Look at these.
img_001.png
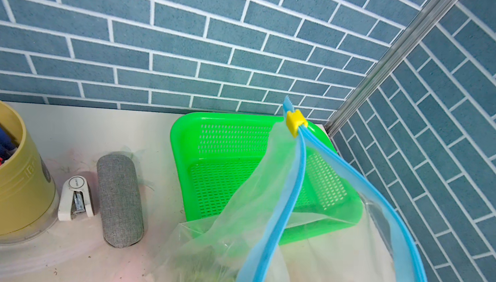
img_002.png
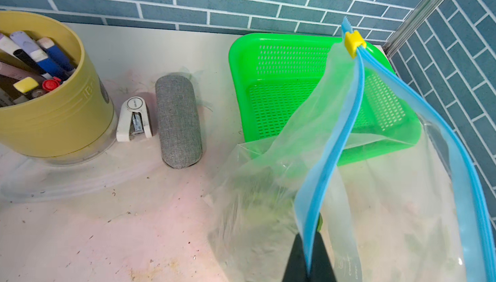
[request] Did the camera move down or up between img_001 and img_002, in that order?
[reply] Down
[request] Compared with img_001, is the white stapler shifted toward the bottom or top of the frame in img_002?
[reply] Top
